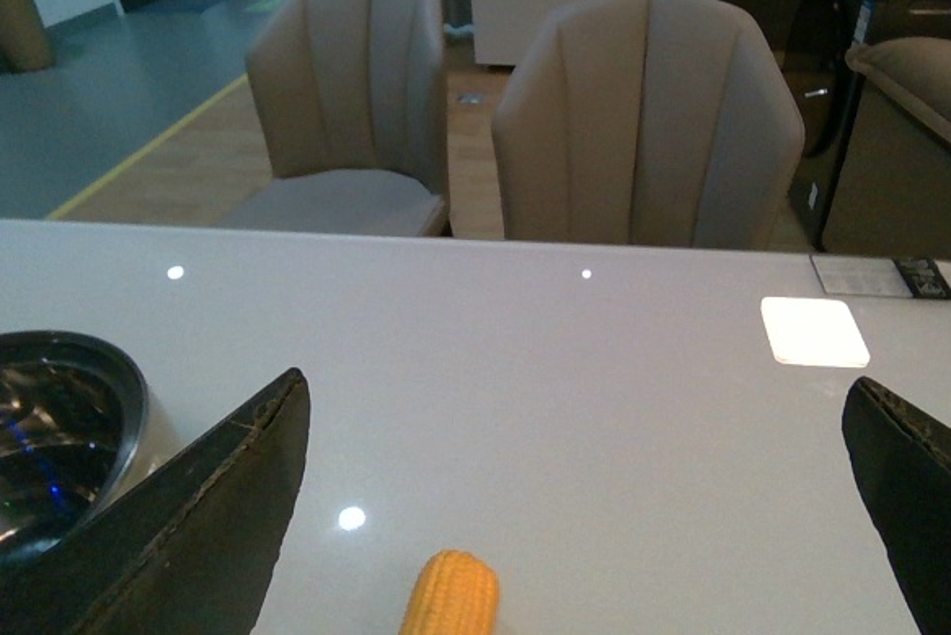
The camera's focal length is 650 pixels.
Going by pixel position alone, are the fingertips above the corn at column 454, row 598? yes
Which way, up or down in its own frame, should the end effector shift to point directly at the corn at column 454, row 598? down
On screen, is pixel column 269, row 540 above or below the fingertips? below
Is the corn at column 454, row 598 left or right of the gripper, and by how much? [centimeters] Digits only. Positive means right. -4.8
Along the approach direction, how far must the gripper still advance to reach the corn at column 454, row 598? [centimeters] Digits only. 15.0
